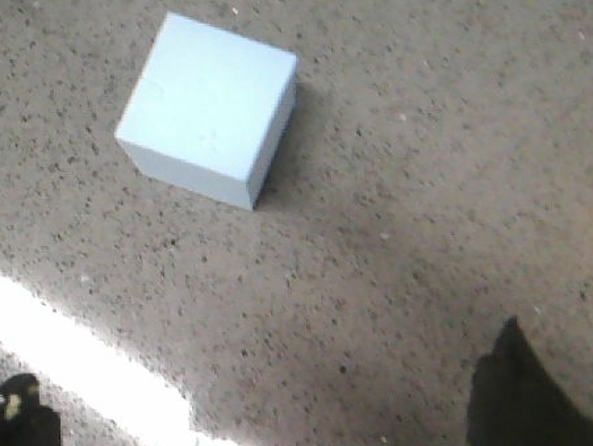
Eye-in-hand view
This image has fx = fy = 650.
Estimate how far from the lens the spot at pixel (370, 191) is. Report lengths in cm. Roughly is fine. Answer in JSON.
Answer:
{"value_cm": 32}
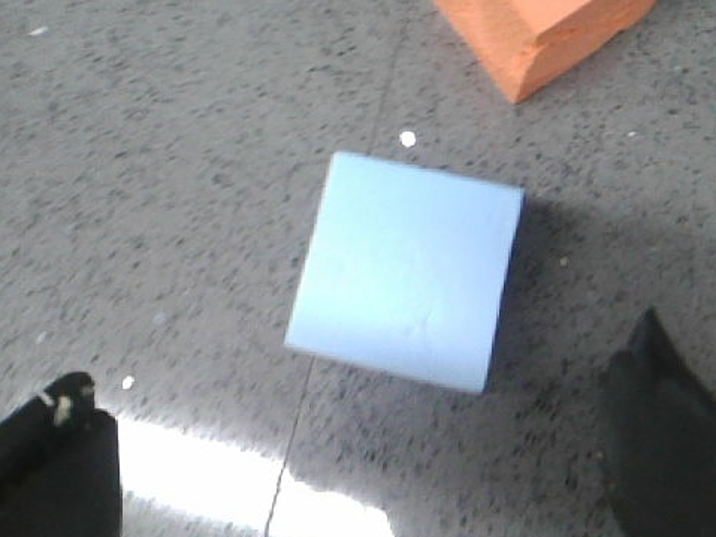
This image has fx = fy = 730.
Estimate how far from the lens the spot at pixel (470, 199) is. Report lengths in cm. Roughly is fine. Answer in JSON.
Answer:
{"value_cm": 22}
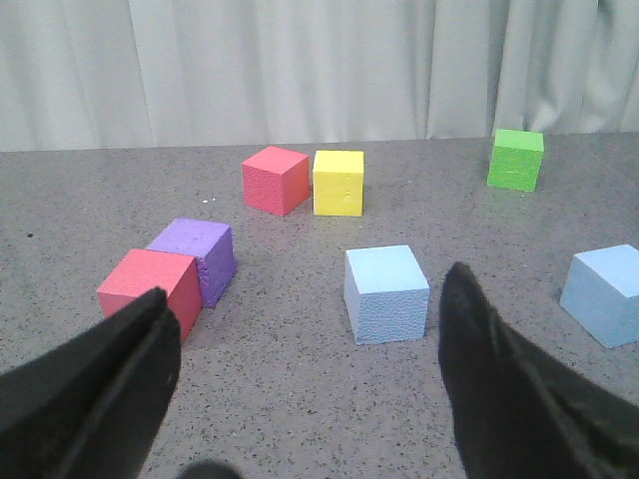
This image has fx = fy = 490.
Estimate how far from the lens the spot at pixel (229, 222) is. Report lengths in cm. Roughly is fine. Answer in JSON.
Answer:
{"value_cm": 60}
